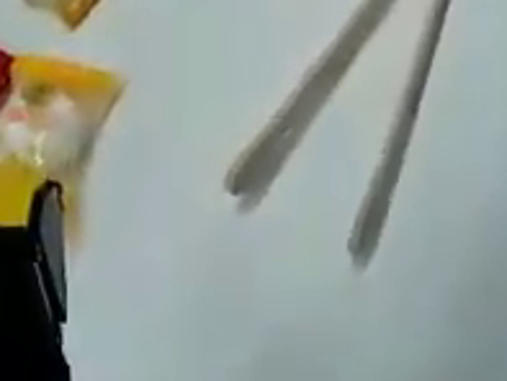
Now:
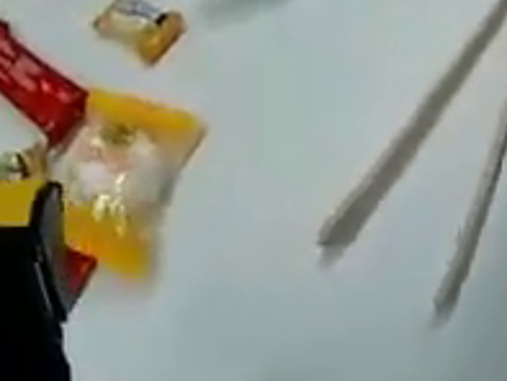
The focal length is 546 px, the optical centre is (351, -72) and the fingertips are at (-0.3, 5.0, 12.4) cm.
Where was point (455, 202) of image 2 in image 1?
[370, 142]
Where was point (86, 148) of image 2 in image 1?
[10, 110]
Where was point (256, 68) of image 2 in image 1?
[171, 21]
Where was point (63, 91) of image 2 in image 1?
out of view
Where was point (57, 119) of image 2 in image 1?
out of view
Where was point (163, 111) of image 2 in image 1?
[81, 70]
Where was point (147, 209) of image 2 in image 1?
[69, 167]
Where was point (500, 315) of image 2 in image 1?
[422, 258]
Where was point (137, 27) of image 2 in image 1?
out of view
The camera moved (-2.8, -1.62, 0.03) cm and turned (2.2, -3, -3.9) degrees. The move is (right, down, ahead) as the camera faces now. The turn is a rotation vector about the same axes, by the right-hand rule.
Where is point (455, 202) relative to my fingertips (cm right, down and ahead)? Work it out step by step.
Same point in image 1: (370, 142)
Lens distortion: too large to triangulate
Estimated depth ≈ 18.4 cm
Right of the camera ≈ 3.9 cm
Down from the camera ≈ 10.3 cm
Offset = (right, down, depth) − fingertips = (3.9, 10.3, 18.4) − (-0.3, 5.0, 12.4) = (4.2, 5.3, 6.0) cm
Would the fingertips close on that exact spot? no
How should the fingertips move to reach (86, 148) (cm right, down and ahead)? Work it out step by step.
Same point in image 1: (10, 110)
Lens distortion: too large to triangulate
Estimated depth ≈ 18.3 cm
Right of the camera ≈ -10.4 cm
Down from the camera ≈ 8.6 cm
Offset = (right, down, depth) − fingertips = (-10.4, 8.6, 18.3) − (-0.3, 5.0, 12.4) = (-10.1, 3.6, 5.9) cm
Would the fingertips close on that exact spot? no
